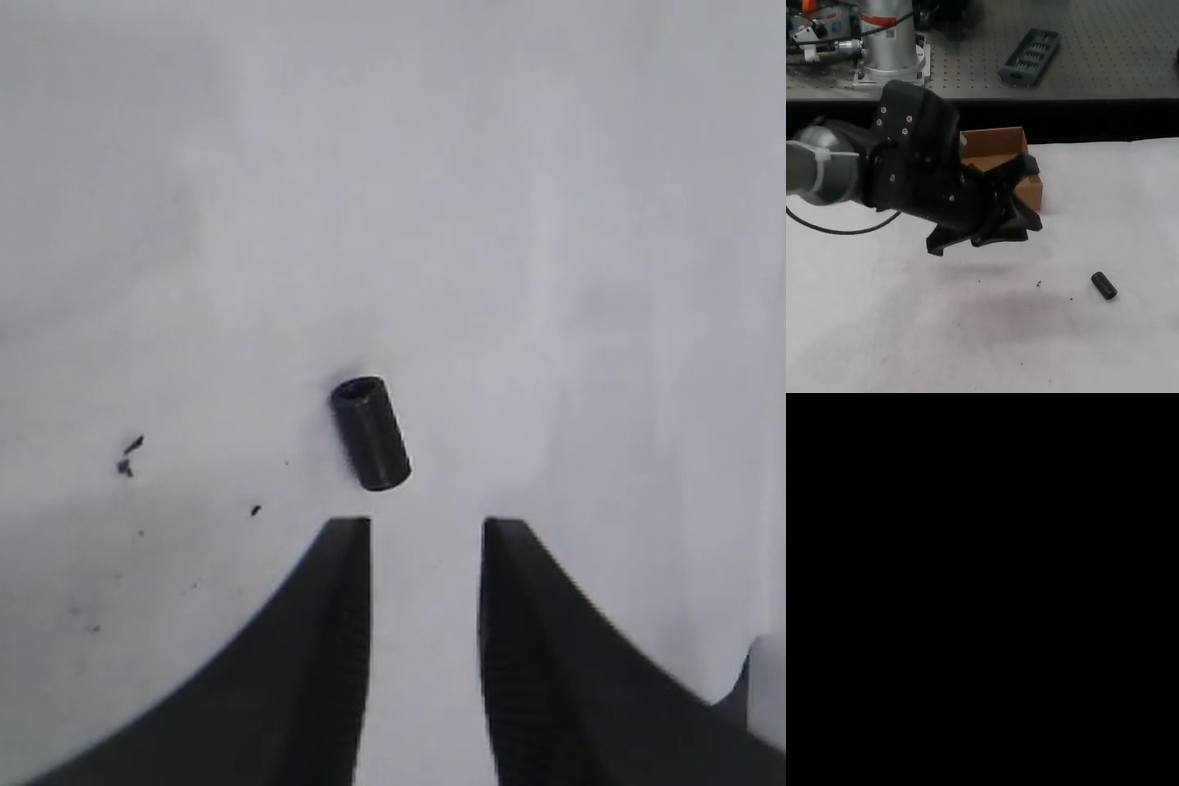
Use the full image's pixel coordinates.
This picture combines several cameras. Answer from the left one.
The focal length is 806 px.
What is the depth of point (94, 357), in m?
0.185
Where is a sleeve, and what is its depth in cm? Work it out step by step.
Pixel: (372, 432)
Edges: (351, 379), (388, 489)
Size in pixels = sqrt((388 - 351)**2 + (489 - 379)**2) = 116 px
Physical size ~ 3.6 cm
Depth = focal length * physical size / size in pixels = 806 * 3.6 / 116 = 25.0 cm
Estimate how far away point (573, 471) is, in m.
0.369
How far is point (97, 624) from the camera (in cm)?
19.1
